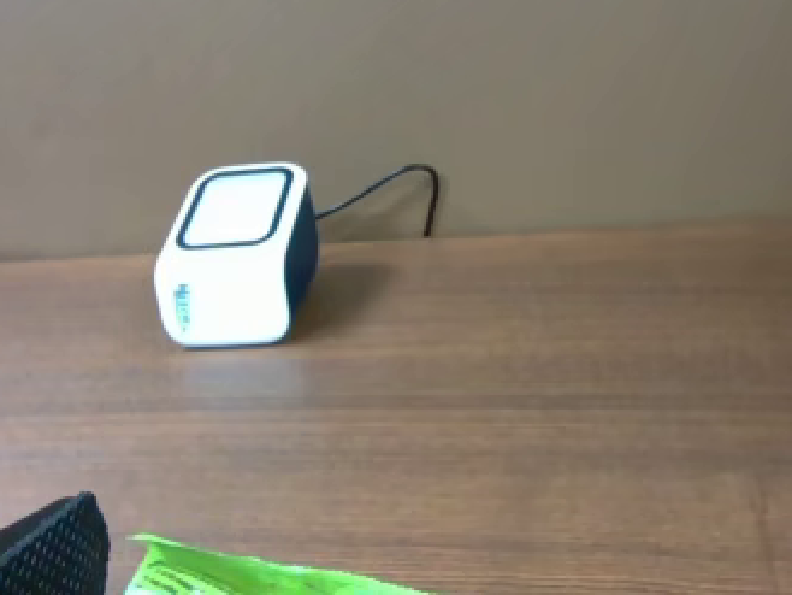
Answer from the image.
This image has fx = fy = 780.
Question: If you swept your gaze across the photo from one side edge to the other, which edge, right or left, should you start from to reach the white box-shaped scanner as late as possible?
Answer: right

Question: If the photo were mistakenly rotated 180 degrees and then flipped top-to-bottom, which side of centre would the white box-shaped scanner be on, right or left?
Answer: right

